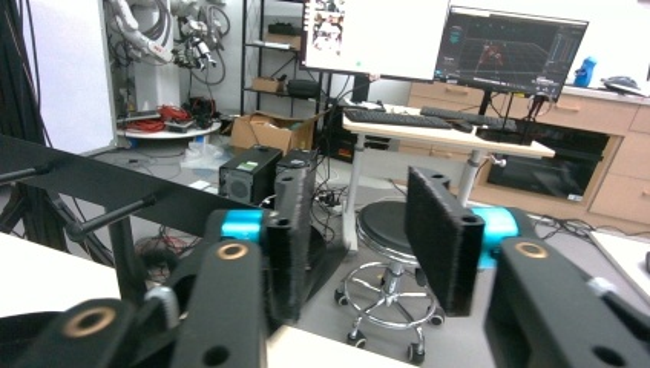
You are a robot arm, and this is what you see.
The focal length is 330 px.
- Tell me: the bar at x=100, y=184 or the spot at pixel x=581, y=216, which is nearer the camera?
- the bar at x=100, y=184
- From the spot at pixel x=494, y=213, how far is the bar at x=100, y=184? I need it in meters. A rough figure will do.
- 0.18 meters
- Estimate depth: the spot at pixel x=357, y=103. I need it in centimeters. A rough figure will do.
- 156 centimeters
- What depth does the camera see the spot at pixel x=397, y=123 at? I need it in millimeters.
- 1305 millimeters
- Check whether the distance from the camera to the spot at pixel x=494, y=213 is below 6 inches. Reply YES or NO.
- YES
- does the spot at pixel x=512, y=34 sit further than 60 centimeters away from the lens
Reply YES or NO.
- YES
